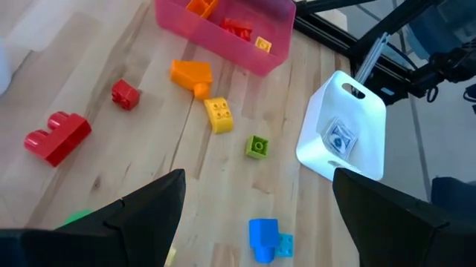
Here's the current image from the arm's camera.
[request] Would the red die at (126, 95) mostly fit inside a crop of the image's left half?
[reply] yes
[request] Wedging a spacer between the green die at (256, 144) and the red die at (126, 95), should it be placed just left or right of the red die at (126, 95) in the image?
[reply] right
